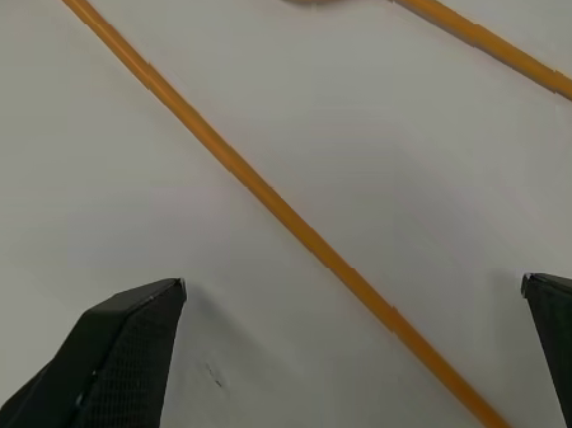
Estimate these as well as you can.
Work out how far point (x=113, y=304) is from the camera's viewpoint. 8.2 cm
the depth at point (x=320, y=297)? 11.1 cm
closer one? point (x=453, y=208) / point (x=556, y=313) point (x=556, y=313)
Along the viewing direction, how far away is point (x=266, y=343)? 10.8 cm
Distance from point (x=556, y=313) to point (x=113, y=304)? 7.7 cm
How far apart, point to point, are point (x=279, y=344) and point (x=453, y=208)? 5.1 cm
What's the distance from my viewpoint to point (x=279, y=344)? 10.8 cm
